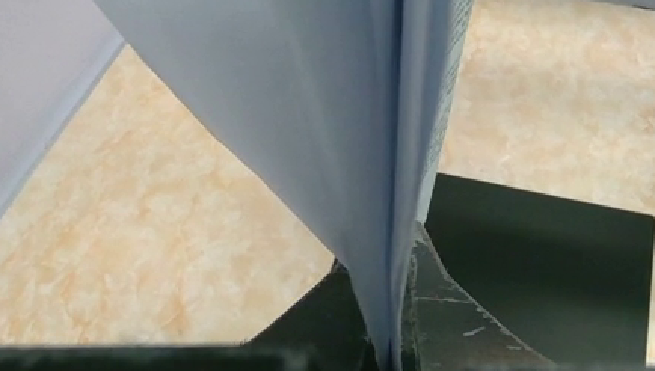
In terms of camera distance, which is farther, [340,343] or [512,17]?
[512,17]

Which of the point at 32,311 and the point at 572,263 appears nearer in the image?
the point at 572,263

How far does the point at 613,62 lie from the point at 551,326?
343mm

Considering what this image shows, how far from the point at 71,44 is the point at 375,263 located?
2.697ft

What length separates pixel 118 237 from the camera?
0.731 metres

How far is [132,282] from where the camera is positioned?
2.295ft

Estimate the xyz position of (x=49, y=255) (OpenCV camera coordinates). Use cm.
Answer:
(-29.5, 7.4, 73.3)

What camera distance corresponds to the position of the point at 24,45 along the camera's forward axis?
766 mm

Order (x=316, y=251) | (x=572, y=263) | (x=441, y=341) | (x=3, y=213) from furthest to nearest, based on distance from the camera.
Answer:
(x=3, y=213) > (x=316, y=251) > (x=572, y=263) > (x=441, y=341)

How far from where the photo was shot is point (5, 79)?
75.2 cm

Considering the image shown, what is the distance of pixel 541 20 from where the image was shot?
799 millimetres

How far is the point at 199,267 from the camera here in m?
0.695

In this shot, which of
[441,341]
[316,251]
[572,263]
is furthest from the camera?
[316,251]

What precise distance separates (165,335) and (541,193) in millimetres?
406

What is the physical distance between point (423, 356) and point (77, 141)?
2.632 ft

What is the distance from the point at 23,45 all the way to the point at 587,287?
0.663 metres

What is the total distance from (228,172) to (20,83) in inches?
10.25

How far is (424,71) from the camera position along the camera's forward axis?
86 millimetres

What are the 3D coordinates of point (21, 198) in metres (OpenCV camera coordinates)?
(-0.346, 0.013, 0.781)

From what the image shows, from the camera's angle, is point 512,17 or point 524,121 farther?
point 512,17

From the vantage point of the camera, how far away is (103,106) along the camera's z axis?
2.741ft

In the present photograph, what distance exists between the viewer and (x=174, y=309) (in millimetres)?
675

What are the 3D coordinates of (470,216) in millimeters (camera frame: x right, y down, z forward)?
(149, 32, 671)
